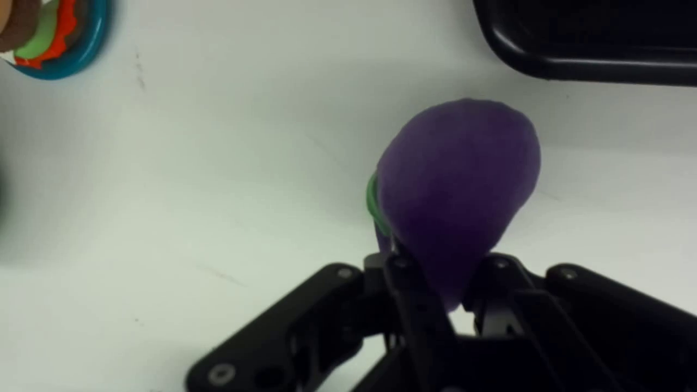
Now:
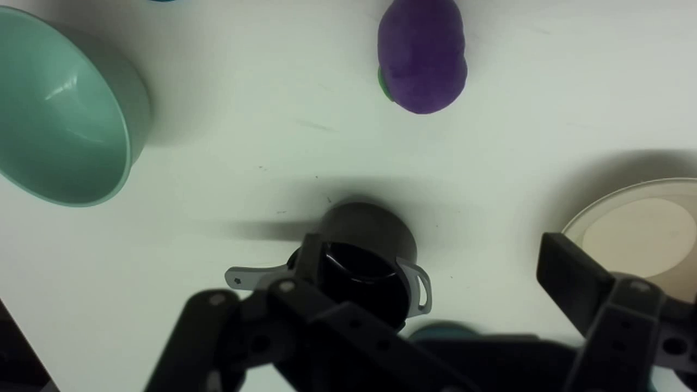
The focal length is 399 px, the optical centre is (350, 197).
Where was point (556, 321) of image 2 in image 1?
out of view
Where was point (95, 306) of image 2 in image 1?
out of view
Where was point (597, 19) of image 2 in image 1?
[627, 192]
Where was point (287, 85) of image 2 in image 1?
[187, 213]
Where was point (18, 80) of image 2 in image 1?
out of view
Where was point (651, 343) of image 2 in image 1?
on the gripper
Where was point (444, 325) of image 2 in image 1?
out of view
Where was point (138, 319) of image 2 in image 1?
out of view
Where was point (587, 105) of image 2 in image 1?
hidden
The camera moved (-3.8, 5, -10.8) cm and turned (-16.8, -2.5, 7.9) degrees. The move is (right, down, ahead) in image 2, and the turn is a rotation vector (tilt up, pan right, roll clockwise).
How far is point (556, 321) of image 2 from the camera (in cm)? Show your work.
Match in image 1: out of view, so can't triangulate
Depth by eye ≈ 42.9 cm
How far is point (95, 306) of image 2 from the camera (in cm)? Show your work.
Match in image 1: out of view, so can't triangulate
Depth by eye ≈ 58.6 cm
